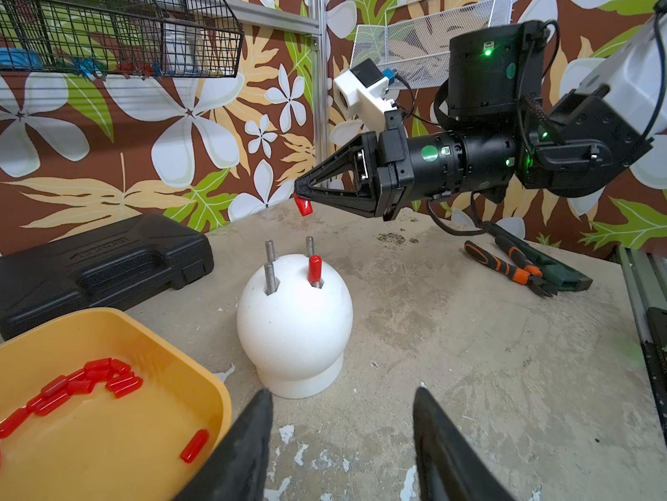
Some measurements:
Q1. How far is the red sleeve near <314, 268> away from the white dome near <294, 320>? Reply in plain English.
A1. 4.7 cm or so.

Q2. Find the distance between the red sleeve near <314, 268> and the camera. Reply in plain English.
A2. It's roughly 25.7 cm from the lens.

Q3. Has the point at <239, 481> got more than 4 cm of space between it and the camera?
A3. Yes

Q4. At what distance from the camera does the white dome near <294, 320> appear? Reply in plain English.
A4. I'd estimate 25.3 cm.

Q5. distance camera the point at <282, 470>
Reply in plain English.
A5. The depth is 23.5 cm.

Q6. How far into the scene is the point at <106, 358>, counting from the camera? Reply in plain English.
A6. Approximately 31.9 cm.

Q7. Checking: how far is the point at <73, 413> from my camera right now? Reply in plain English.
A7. Roughly 27.7 cm from the viewpoint.

